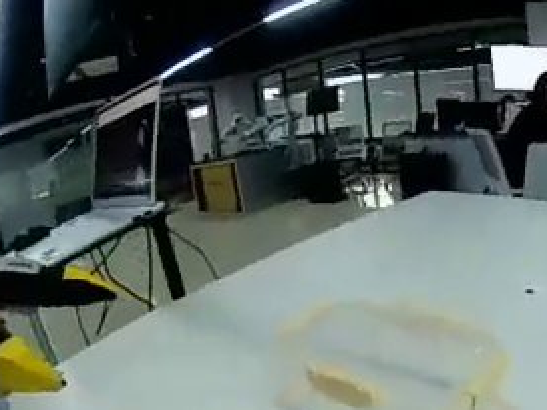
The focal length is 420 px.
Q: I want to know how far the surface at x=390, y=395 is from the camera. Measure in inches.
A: about 13.3 inches
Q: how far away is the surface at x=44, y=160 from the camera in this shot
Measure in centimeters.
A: about 528.7 centimeters
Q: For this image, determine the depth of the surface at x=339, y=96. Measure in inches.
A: about 188.8 inches
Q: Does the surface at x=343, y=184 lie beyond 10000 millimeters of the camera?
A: nope
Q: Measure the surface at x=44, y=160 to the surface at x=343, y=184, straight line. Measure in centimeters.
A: about 410.8 centimeters
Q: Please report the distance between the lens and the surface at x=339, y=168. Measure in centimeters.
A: about 501.7 centimeters
